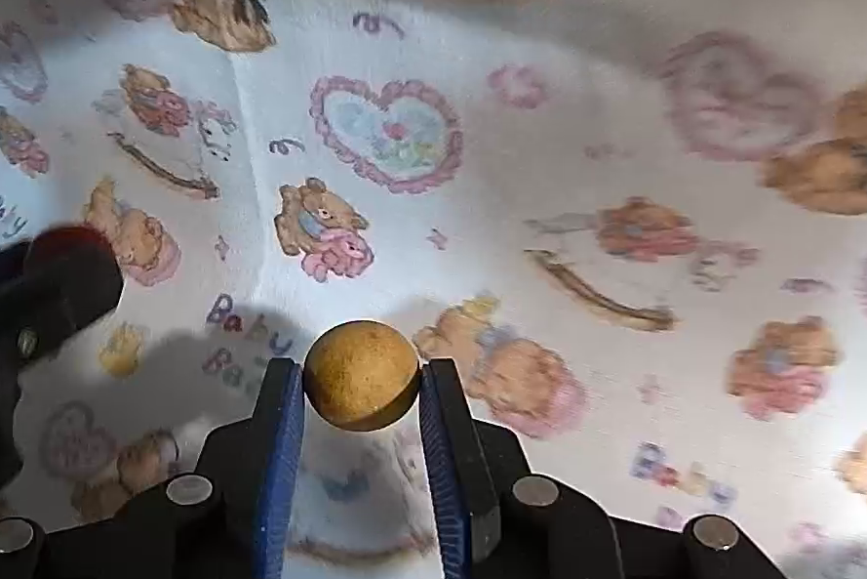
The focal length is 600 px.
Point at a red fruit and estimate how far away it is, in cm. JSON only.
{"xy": [65, 247], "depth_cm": 14.6}
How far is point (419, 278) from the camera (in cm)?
16.1
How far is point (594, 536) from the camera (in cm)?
6.4
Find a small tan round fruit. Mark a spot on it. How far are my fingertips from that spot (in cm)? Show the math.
Where the fingertips would meet: pixel (366, 387), depth: about 12.9 cm
Small tan round fruit: pixel (361, 374), depth: about 11.2 cm
Forward = object depth - fingertip depth = 11.2 - 12.9 = -1.7 cm
Right of the fingertips: about -0.1 cm
Down from the fingertips: about -0.7 cm
Distance = sqrt(forward^2 + right^2 + down^2) = sqrt((-1.7)^2 + (-0.1)^2 + (-0.7)^2) = 1.8 cm
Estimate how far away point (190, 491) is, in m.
0.075
